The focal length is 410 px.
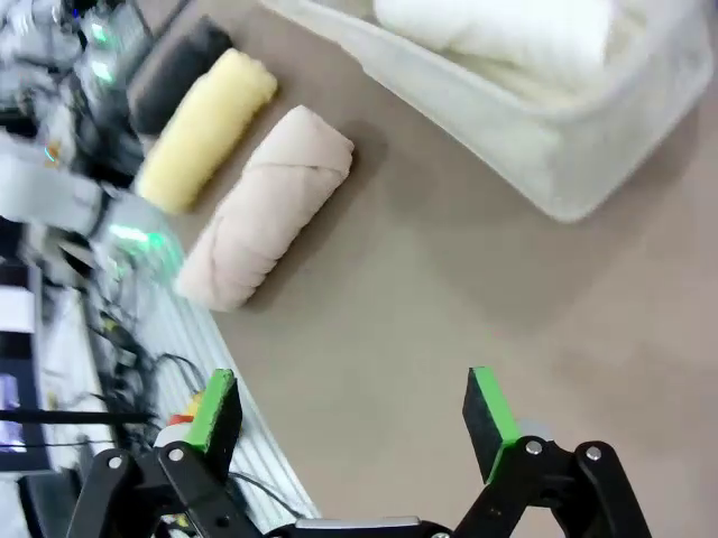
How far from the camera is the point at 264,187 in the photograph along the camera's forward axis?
0.336m

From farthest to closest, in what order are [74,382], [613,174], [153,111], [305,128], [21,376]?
[74,382] > [21,376] > [153,111] > [305,128] > [613,174]

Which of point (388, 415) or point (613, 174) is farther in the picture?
point (388, 415)

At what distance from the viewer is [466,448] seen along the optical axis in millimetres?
270

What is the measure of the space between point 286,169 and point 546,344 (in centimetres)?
24.3

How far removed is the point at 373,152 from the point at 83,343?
96.2 cm

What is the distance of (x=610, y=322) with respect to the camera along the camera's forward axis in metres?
0.234

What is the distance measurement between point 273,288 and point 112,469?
0.317 m

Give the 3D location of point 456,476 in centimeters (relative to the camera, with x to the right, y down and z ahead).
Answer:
(7.1, 14.7, 26.9)

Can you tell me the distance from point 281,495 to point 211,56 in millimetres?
646

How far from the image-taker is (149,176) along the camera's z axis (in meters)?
0.447

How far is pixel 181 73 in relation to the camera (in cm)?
50.7

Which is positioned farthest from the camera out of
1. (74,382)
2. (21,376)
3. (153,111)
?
(74,382)

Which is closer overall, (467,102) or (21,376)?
(467,102)

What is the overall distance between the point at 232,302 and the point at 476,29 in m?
0.322

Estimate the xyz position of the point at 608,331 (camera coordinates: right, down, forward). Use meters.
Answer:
(0.165, 0.036, 0.233)

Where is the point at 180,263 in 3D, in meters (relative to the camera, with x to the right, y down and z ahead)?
(-0.356, -0.026, 0.752)

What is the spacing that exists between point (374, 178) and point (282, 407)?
0.229 metres

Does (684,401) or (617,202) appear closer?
(684,401)

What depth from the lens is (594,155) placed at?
201 millimetres

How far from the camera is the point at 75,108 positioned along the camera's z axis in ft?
5.552

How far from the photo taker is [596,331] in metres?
0.238

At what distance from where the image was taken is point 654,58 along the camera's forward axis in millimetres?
151
